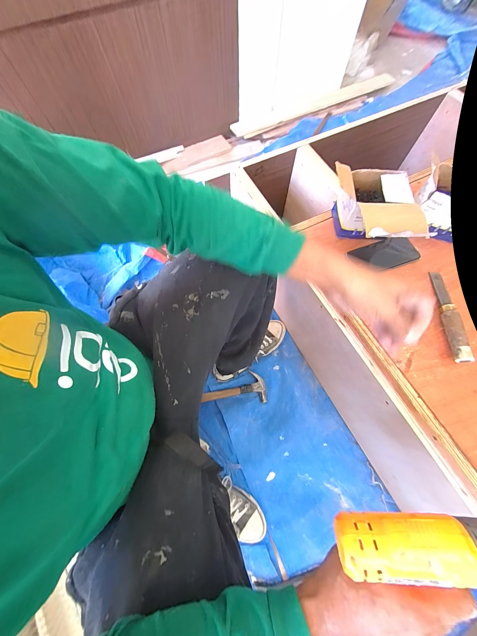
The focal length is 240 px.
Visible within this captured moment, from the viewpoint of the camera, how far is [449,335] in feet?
1.502

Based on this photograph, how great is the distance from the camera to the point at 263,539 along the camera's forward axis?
633 mm

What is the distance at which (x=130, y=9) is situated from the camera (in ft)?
2.374

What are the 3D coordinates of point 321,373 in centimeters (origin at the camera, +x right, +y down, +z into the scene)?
(24.6, 16.5, 70.6)

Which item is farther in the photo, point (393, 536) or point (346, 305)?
point (346, 305)

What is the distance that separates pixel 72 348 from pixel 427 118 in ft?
4.149

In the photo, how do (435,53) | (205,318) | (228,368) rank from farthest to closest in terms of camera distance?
(435,53) > (228,368) > (205,318)

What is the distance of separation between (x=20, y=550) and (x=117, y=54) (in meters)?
1.314

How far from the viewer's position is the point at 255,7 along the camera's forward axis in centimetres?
83.8

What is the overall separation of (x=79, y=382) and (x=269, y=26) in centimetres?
136.9

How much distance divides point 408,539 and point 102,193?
16.86 inches

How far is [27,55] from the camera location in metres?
0.725

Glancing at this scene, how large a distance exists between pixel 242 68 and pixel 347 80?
2.528ft

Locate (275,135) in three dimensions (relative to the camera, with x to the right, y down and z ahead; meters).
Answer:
(0.178, -0.891, 1.162)

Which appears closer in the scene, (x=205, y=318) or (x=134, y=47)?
(x=205, y=318)

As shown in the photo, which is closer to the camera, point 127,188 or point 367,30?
point 127,188

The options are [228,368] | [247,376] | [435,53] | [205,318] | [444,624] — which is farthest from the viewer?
[435,53]

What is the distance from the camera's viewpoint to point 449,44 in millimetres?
1348

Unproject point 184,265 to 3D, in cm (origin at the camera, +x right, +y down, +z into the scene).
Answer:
(-10.0, -9.7, 43.6)

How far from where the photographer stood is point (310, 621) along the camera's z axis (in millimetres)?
242

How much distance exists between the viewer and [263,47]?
36.61 inches

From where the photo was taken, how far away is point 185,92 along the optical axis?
3.339ft

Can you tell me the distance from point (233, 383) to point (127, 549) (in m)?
0.490
